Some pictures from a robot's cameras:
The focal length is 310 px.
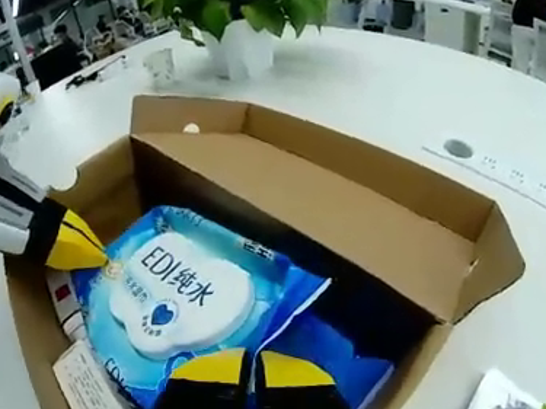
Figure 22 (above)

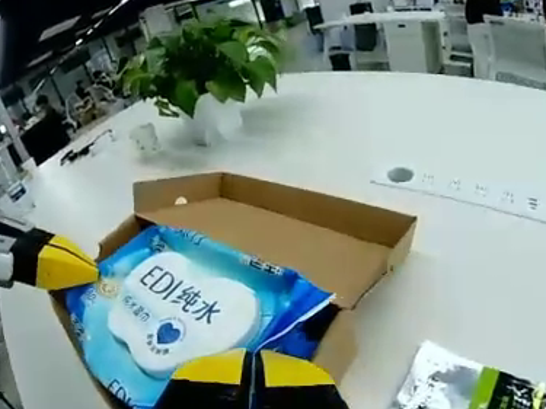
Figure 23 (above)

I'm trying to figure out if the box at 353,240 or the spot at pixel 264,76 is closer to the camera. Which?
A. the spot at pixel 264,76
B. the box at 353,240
B. the box at 353,240

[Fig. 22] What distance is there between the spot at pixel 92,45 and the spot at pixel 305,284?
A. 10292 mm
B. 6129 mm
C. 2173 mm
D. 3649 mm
B. 6129 mm

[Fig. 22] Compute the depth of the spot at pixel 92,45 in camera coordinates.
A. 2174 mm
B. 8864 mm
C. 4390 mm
C. 4390 mm

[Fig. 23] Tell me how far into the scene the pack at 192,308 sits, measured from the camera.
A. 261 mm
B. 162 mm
B. 162 mm

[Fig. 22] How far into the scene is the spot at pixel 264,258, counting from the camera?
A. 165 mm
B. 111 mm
A. 165 mm

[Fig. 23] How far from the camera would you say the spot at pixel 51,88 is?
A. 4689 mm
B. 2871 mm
A. 4689 mm

